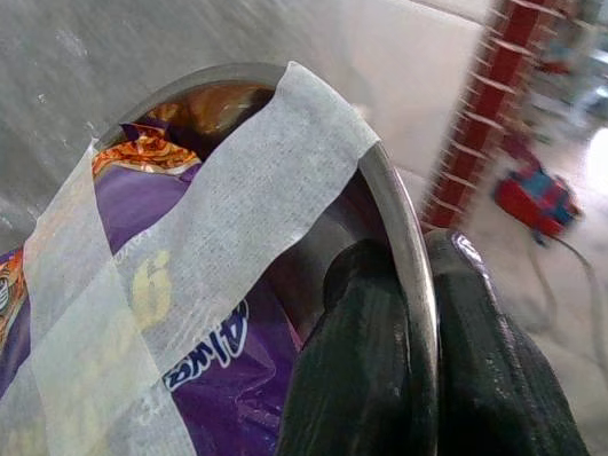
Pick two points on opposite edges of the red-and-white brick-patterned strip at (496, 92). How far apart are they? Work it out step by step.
Actual size ≈ 6.9 cm
Endpoints: (468, 80), (518, 101)
Apparent size = sqrt((518 - 468)^2 + (101 - 80)^2) = 54 px
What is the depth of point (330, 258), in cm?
11.8
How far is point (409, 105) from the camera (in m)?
0.656
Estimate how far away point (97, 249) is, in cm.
11.6
